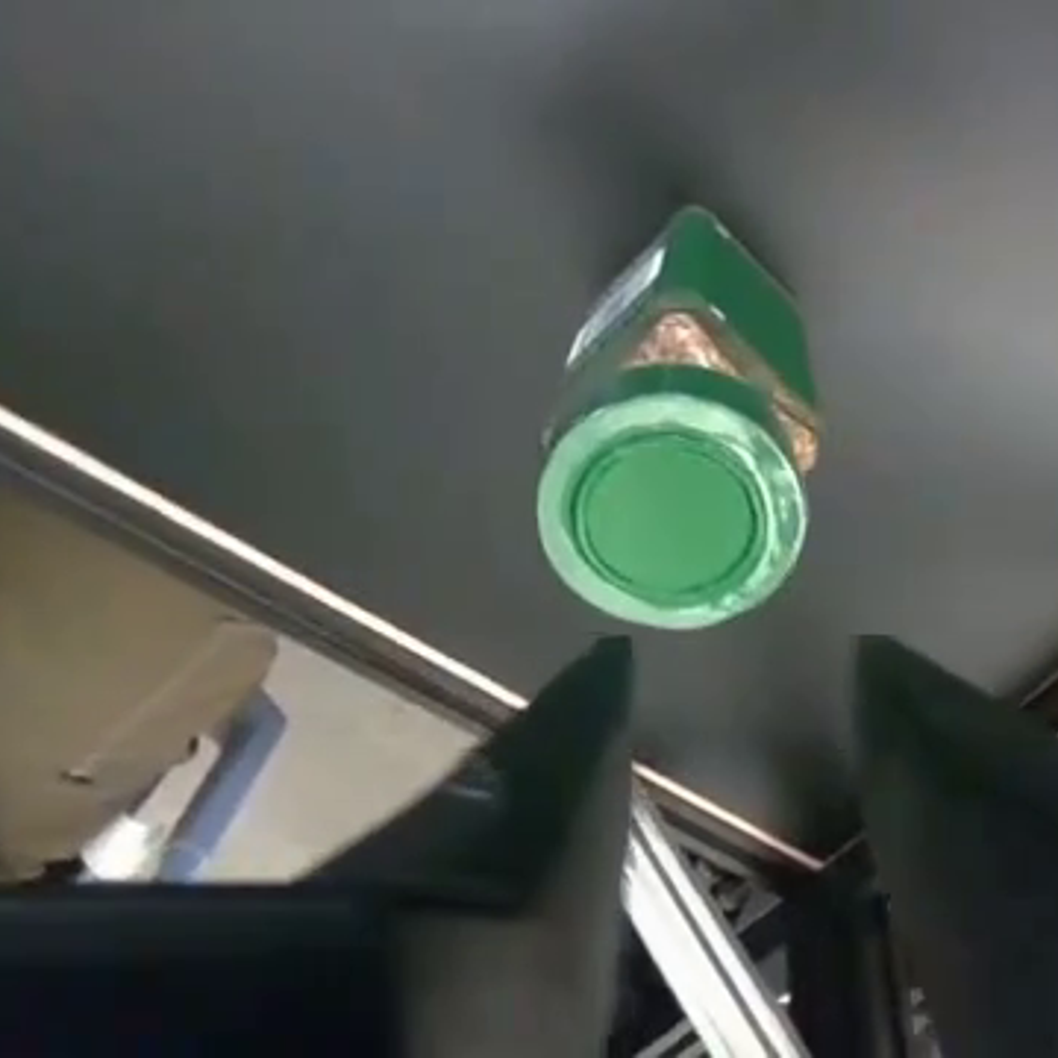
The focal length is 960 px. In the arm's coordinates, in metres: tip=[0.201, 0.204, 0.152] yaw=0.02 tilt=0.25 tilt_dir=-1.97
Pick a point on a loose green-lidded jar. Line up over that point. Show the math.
Loose green-lidded jar: pixel (674, 515)
Where the gripper would land: (775, 471)
Error right in the picture ≈ -0.016 m
Error up in the picture ≈ -0.008 m
Picture right, in the arm's axes = (cos(yaw), sin(yaw)) = (cos(0.02), sin(0.02)) = (1.000, 0.020)
Picture up, in the arm's axes = (-sin(yaw), cos(yaw)) = (-0.020, 1.000)
Move = error right · picture right + error up · picture up = -0.016 · (1.000, 0.020) + (-0.008) · (-0.020, 1.000) = (-0.016, -0.008) m
New position = tip + move = (0.201, 0.204) + (-0.016, -0.008) = (0.185, 0.196) m
Length of the move = √((-0.016)² + (-0.008)²) = 0.018 m
Lined up already (within 0.02 m)? 0.018 < 0.02, so yes
